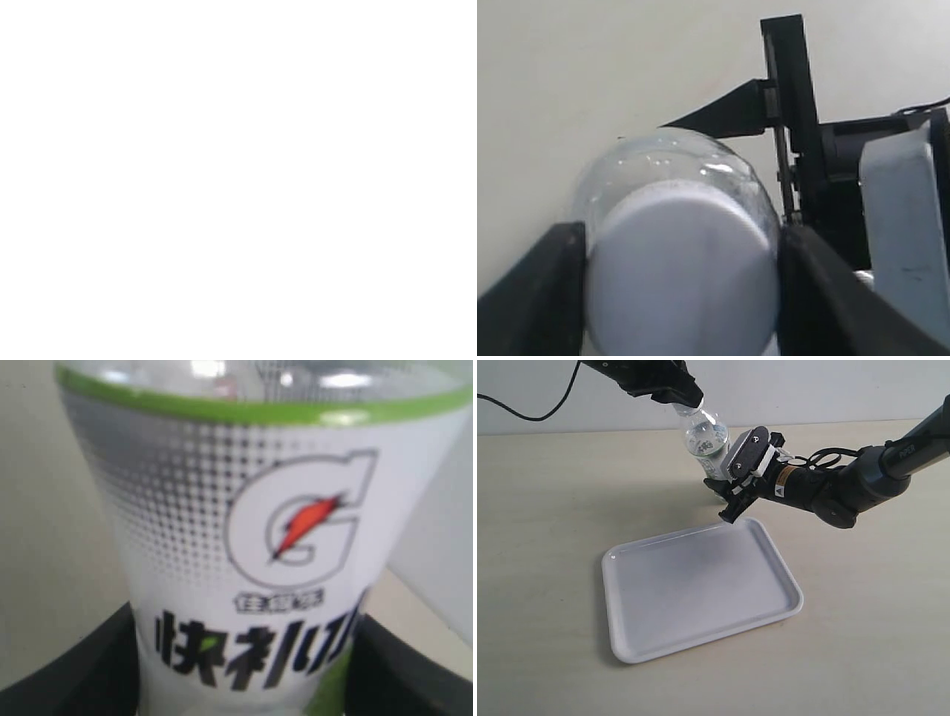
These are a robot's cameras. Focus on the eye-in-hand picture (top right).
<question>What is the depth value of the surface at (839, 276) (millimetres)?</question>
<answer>91 mm or so.</answer>
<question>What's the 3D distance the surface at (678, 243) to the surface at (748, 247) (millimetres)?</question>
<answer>Looks like 12 mm.</answer>
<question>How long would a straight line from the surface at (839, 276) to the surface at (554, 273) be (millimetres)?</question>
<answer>About 42 mm, straight-line.</answer>
